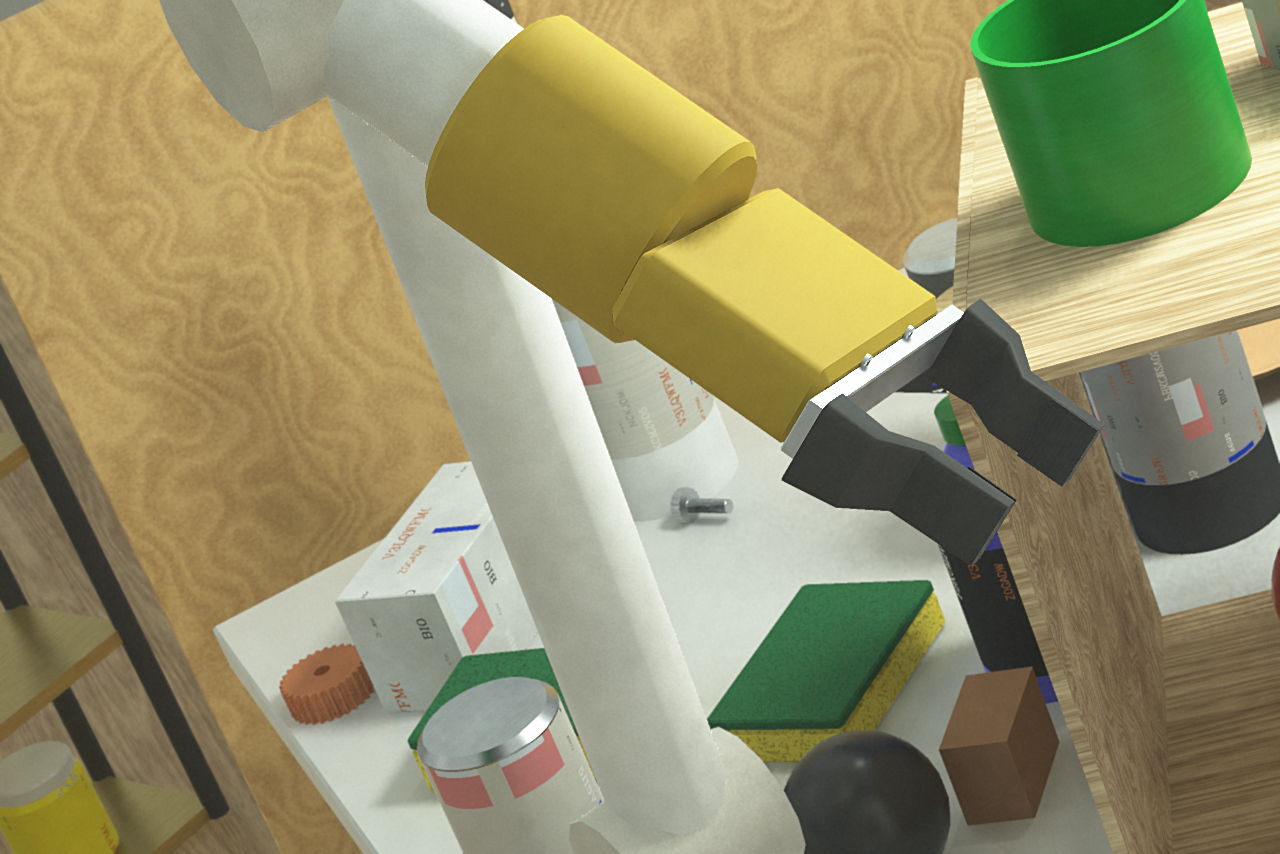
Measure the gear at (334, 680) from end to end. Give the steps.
True size ≈ 4.5 cm
Opposite edges: (286, 703), (364, 667)
Size in pixels = √((364 - 286)² + (703 - 667)²) = 86 px
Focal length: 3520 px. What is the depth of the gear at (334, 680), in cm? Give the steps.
Distance from the camera = focal length × true size / size in pixels = 3520 × 4.5 / 86 = 184.2 cm
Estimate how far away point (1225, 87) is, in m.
1.322
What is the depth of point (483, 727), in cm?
151.8
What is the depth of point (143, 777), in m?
3.256
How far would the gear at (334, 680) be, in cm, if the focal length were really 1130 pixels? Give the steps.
Distance from the camera = focal length × true size / size in pixels = 1130 × 4.5 / 86 = 59.1 cm
